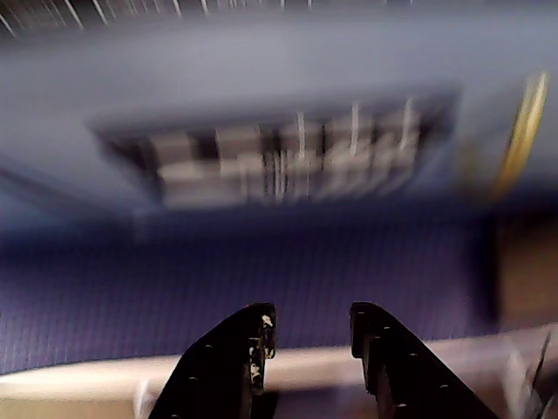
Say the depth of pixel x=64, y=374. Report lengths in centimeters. about 46.7 cm
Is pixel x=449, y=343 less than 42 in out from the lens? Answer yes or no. yes
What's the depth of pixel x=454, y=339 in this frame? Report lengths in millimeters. about 468 mm
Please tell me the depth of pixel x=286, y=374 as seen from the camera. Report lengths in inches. about 18.3 in
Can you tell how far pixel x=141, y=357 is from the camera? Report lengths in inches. about 18.5 in
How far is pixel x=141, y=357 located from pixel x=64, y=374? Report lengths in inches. about 2.7 in
